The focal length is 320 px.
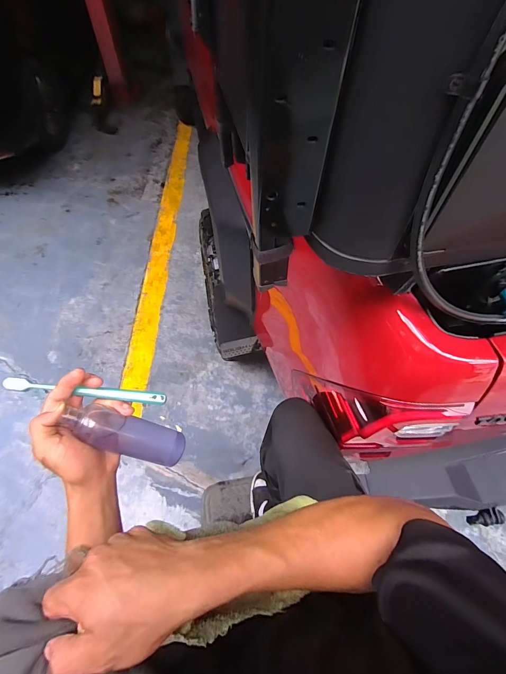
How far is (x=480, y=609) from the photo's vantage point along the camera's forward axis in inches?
7.92

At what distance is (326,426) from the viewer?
2.281 ft

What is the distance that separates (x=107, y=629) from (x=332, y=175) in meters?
0.473

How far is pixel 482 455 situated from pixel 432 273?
0.856 m

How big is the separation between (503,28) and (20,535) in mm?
2242

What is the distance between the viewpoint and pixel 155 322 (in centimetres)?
218.1

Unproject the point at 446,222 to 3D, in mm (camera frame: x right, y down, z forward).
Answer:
(231, -137, 380)

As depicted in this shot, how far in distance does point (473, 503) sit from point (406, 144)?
43.43 inches

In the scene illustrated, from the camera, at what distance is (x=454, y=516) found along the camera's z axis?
1505 mm

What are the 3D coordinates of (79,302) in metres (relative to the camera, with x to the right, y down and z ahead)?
(-1.222, -0.244, 2.249)

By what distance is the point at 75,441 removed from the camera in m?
0.337

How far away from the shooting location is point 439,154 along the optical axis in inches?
12.08

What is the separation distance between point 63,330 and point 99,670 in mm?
2207

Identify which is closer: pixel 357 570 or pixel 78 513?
pixel 357 570

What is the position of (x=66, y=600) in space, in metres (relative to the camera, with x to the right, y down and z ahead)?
(-0.142, 0.201, 0.244)

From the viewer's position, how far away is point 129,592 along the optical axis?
244mm

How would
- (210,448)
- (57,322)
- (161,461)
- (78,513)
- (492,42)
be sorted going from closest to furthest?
1. (492,42)
2. (78,513)
3. (161,461)
4. (210,448)
5. (57,322)

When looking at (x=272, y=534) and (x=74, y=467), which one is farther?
(x=74, y=467)

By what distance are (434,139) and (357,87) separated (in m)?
0.088

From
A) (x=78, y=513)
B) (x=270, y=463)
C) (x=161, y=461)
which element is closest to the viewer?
(x=78, y=513)

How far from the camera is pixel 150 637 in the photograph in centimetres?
24.0

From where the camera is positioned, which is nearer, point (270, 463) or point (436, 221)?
point (436, 221)

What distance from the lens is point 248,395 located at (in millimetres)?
1866
